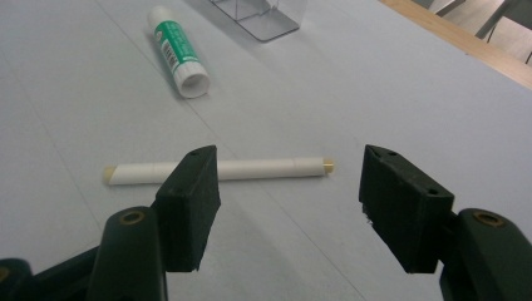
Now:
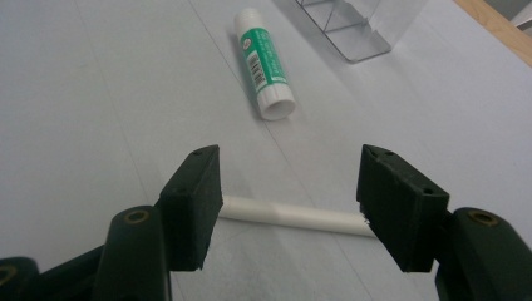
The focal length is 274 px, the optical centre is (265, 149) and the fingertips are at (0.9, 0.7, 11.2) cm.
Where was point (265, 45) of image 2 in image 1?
[175, 33]
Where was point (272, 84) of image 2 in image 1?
[184, 63]
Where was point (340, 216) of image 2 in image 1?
[264, 163]
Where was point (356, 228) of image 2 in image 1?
[280, 172]
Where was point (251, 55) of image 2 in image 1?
[164, 44]
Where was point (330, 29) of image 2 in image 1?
[241, 18]
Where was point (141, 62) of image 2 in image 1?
[60, 67]
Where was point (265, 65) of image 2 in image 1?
[176, 49]
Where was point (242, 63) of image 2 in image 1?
[160, 54]
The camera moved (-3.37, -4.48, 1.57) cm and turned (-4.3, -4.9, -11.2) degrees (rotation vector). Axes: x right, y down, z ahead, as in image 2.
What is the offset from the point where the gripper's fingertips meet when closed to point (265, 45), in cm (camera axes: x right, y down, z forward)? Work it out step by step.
Same point in image 1: (175, 33)
Lens distortion: small
Without the rotation = (175, 33) rotated by (4.3, 4.9, 11.2) degrees = (224, -3)
Disparity in y = -3 - 45 = -48 px
Pixels from centre = -3 - 149 = -152 px
Depth = (focal length · move down - pixels from centre · move ahead) / disparity = (274 · (-4.48) - (-152) · 1.57) / (-48) = (-1227.52 - (-238.64)) / (-48) = -988.88 / (-48) = 20.6 cm
Right of the camera = (x - centre x) · depth / focal length = (265 - 265) · 20.6 / 274 = 0.0 cm
Down from the camera = (y - centre y) · depth / focal length = (45 - 149) · 20.6 / 274 = -7.8 cm
Offset = (right, down, depth) - fingertips = (0.0, -7.8, 20.6) - (0.9, 0.7, 11.2) = (-0.9, -8.5, 9.4) cm
Would closing now pinch that exact spot? no
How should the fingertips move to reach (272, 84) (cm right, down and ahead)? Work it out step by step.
Same point in image 1: (184, 63)
Lens distortion: small
Without the rotation = (184, 63) rotated by (4.3, 4.9, 11.2) degrees = (227, 30)
Disparity in y = 30 - 84 = -54 px
Pixels from centre = 30 - 149 = -119 px
Depth = (focal length · move down - pixels from centre · move ahead) / disparity = (274 · (-4.48) - (-119) · 1.57) / (-54) = (-1227.52 - (-186.83)) / (-54) = -1040.69 / (-54) = 19.3 cm
Right of the camera = (x - centre x) · depth / focal length = (272 - 265) · 19.3 / 274 = 0.5 cm
Down from the camera = (y - centre y) · depth / focal length = (84 - 149) · 19.3 / 274 = -4.6 cm
Offset = (right, down, depth) - fingertips = (0.5, -4.6, 19.3) - (0.9, 0.7, 11.2) = (-0.4, -5.3, 8.1) cm
Would closing now pinch that exact spot? no
